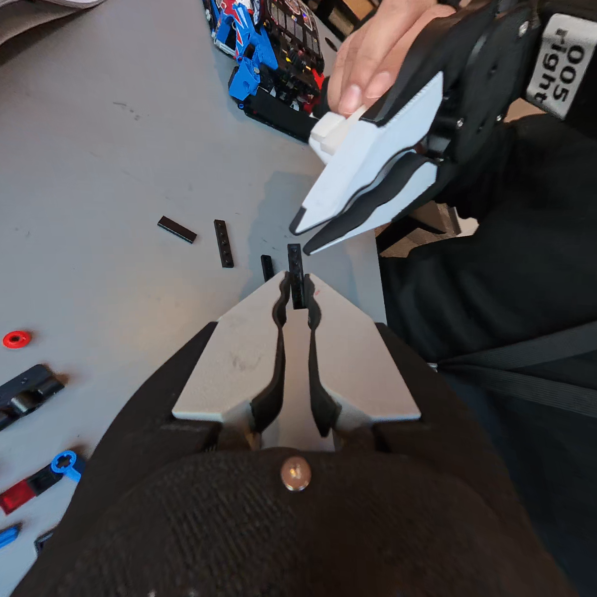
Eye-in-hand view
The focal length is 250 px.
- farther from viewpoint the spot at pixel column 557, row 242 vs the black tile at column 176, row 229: spot at pixel column 557, row 242
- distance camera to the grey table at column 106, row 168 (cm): 16.4
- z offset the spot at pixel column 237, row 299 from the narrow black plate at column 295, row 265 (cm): 3.0
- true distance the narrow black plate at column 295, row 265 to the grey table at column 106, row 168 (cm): 14.0
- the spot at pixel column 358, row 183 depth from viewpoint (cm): 13.4
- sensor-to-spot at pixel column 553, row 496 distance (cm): 16.0
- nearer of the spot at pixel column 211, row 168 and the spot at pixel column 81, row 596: spot at pixel column 81, row 596
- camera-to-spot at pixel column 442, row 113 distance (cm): 14.6
